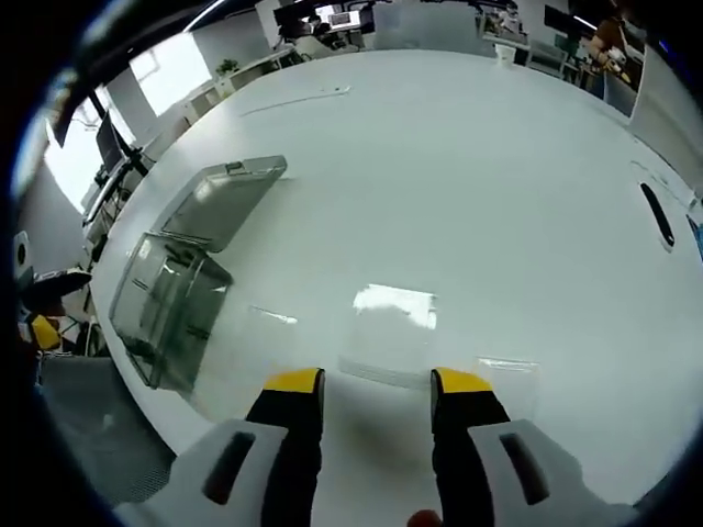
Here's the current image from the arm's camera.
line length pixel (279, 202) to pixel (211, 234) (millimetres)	75
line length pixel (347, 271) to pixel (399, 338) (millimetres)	59
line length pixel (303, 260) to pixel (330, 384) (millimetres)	93
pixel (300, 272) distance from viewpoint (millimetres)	167
